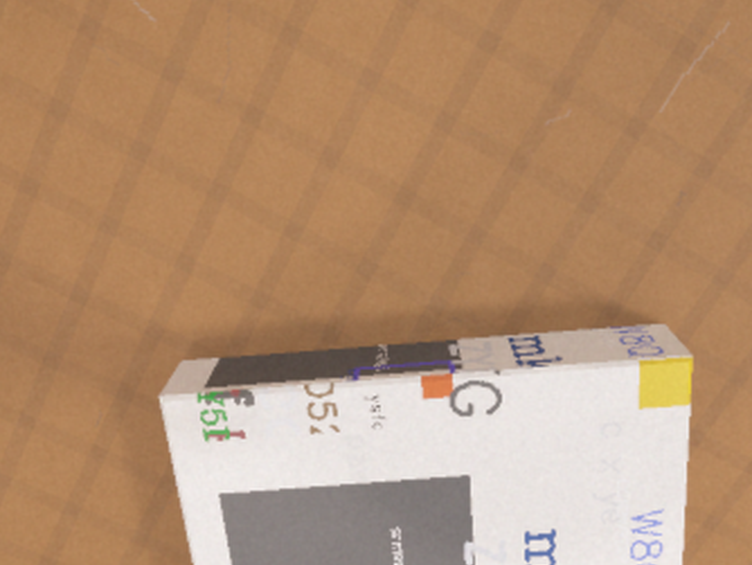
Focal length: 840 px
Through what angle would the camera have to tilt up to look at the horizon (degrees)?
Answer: 73
